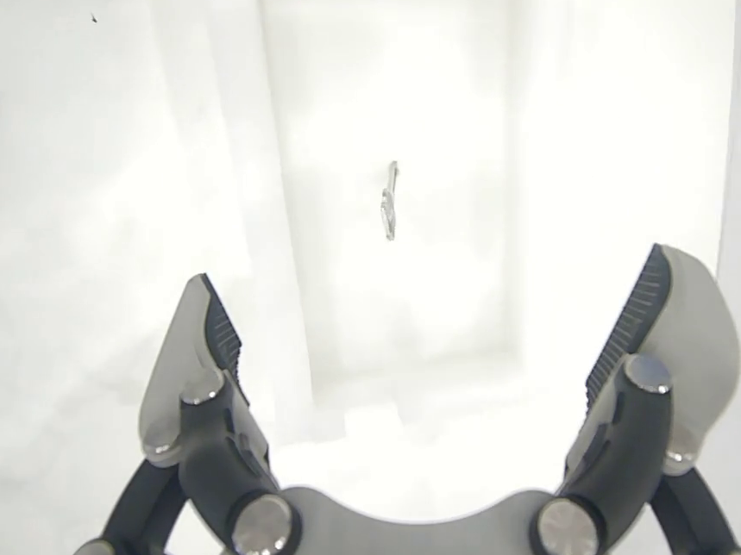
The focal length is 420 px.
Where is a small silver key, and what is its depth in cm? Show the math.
Pixel: (389, 200)
Edges: (387, 238), (391, 161)
Apparent span = √((391 − 387)² + (238 − 161)²) = 77 px
Actual span ≈ 4.1 cm
Depth = focal length × actual span / apparent span = 420 × 4.1 / 77 = 22.4 cm
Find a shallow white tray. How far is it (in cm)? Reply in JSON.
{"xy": [234, 73], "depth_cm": 19.2}
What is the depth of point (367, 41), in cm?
19.8
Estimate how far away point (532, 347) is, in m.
0.241
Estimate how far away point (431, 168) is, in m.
0.221
